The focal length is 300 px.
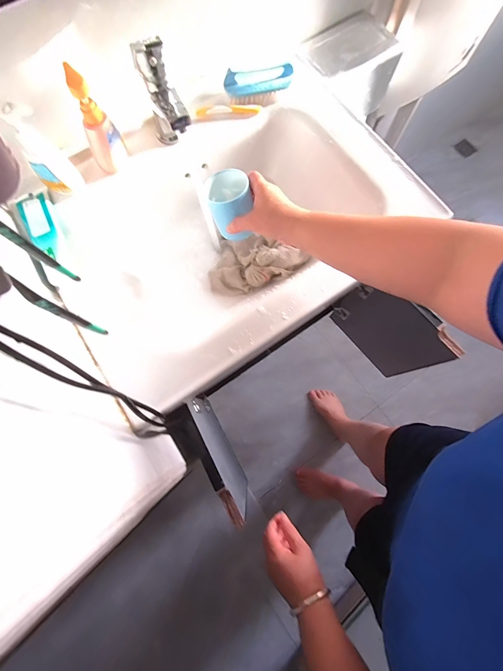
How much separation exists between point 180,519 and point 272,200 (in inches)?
42.37

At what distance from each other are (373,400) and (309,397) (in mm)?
260

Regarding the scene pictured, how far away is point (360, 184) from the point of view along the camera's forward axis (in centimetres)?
54.0

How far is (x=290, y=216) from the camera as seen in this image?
1.316 ft

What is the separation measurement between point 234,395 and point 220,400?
0.058m

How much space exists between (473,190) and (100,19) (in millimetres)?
1642

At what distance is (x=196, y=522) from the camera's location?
1058mm

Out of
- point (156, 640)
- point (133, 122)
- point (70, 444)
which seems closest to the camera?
point (70, 444)

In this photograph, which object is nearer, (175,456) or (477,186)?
(175,456)

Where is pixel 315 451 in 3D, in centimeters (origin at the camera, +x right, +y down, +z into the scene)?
(24.3, 44.0, 113.9)

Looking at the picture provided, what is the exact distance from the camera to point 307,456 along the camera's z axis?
113.4 cm

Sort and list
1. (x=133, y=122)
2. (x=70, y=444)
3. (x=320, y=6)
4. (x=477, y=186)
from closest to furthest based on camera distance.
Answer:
(x=70, y=444)
(x=133, y=122)
(x=320, y=6)
(x=477, y=186)

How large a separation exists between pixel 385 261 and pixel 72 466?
371 mm

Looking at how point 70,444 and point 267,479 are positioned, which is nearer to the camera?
point 70,444

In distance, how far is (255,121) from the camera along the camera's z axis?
0.553m

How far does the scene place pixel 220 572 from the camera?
1057 millimetres

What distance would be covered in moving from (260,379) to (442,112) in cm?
158.5

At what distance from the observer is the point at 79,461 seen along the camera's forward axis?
0.879ft

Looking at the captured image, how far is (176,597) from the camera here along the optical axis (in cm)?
104.0

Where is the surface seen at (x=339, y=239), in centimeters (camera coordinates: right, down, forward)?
(10.8, -11.6, 36.7)

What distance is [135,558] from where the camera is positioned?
101.9 centimetres

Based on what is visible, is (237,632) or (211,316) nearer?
(211,316)

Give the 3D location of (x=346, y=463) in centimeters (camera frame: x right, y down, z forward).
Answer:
(34.0, 45.9, 107.6)
